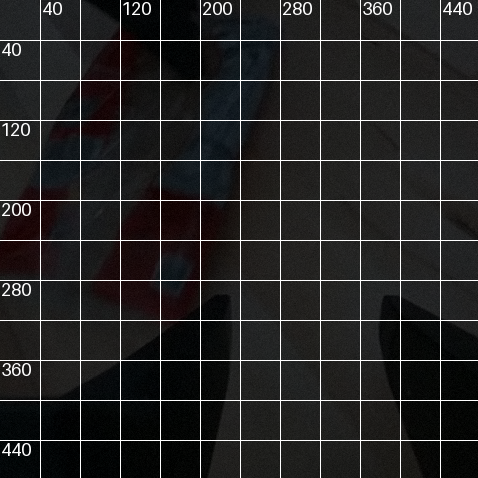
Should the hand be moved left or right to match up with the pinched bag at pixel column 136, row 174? left
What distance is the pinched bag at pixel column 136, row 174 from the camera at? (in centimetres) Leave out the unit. 18.4
